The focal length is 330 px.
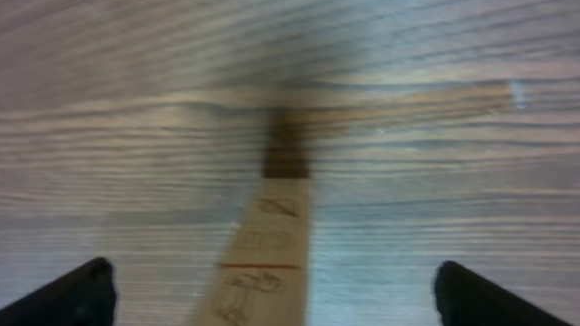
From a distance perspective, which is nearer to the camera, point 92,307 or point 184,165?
point 92,307

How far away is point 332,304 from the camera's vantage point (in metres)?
0.21

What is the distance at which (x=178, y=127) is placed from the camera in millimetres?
189

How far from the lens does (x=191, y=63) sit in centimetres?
17.8

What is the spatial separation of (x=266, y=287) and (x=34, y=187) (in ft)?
0.66

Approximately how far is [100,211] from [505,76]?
0.820 ft

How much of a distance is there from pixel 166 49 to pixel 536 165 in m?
0.21

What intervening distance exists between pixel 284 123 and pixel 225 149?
0.126 ft

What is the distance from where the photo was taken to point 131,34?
0.582 ft

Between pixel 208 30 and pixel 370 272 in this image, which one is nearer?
pixel 208 30

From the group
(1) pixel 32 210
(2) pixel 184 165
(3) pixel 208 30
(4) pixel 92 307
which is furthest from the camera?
(1) pixel 32 210

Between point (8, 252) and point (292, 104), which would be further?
point (8, 252)

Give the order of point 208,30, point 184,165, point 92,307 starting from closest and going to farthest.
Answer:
1. point 92,307
2. point 208,30
3. point 184,165

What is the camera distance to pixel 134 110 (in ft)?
0.62

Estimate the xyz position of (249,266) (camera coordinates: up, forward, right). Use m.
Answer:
(-0.034, 0.106, -0.013)

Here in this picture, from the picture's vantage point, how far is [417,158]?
0.18m

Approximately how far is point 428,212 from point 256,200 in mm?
101

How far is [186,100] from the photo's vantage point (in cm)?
18.4

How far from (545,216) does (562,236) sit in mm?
16

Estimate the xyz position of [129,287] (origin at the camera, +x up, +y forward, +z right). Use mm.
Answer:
(-88, 226, -113)

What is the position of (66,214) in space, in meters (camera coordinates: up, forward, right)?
(-0.035, 0.215, -0.152)

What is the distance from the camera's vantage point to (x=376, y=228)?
0.632 ft

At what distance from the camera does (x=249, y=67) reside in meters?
0.17
